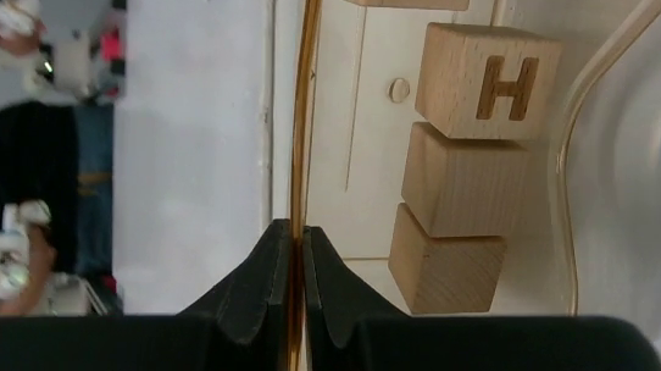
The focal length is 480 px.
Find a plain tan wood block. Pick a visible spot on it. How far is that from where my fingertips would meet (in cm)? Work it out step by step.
Where the fingertips would meet: at (292, 241), depth ≈ 14.9 cm
Plain tan wood block: at (461, 189), depth ≈ 14.6 cm
Ahead = object depth - fingertip depth = 14.6 - 14.9 = -0.3 cm
Right of the fingertips ≈ 5.2 cm
Down from the fingertips ≈ -1.6 cm
Distance = sqrt(ahead^2 + right^2 + down^2) = sqrt((-0.3)^2 + 5.2^2 + (-1.6)^2) = 5.4 cm
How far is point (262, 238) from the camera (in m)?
0.130
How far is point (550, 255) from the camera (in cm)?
16.8
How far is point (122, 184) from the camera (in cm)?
83.5
